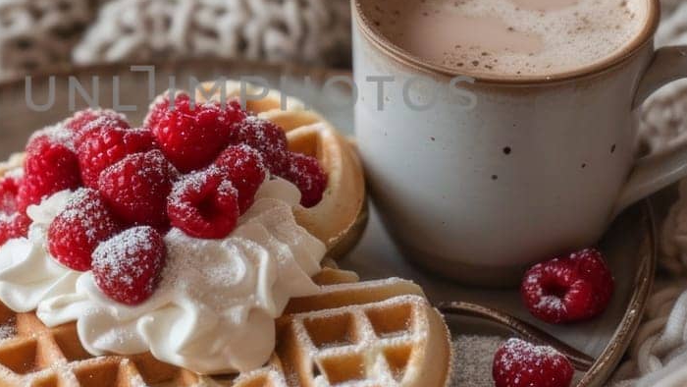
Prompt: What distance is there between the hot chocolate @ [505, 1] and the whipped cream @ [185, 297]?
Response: About 13.8 centimetres, straight-line.

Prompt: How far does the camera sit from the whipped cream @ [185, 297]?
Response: The camera is 59.2 centimetres from the whipped cream @ [185, 297].

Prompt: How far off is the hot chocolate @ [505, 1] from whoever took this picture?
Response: 66.0 centimetres from the camera.

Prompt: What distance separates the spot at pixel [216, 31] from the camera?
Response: Around 75.2 centimetres.

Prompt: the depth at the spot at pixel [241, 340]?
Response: The camera is 59.7 centimetres from the spot at pixel [241, 340].

